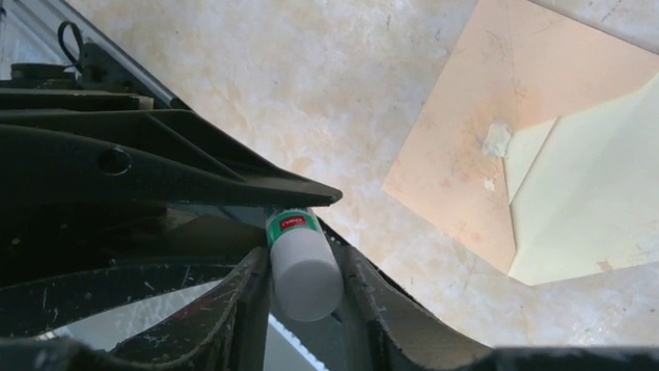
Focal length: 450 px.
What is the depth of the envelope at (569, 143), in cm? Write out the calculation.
Real size ≈ 16.1 cm
Endpoints: (502, 272), (623, 42)
Apparent size = √((623 − 502)² + (272 − 42)²) = 260 px
Distance from the camera = focal length × real size / apparent size = 450 × 16.1 / 260 = 27.9 cm
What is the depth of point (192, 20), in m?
0.432
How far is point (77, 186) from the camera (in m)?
0.128
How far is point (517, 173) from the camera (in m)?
0.298
